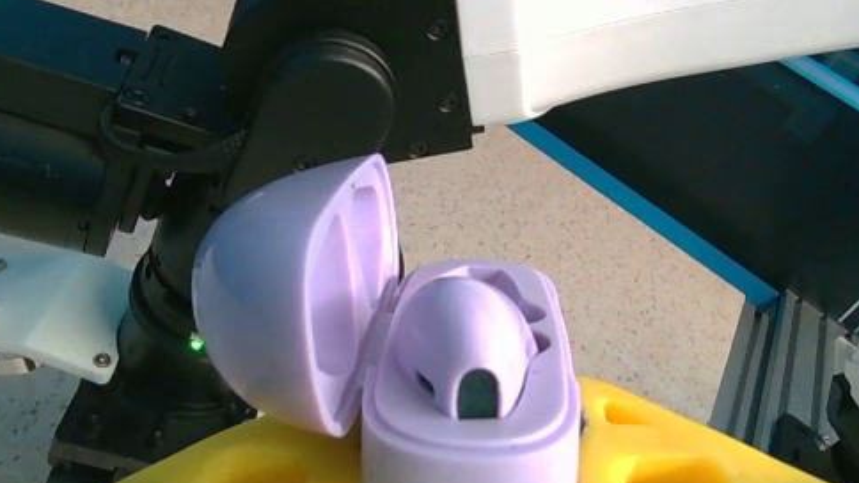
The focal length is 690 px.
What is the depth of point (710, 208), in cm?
76.3
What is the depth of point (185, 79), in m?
0.208
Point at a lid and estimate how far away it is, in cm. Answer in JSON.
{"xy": [297, 265], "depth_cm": 5.9}
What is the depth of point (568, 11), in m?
0.185
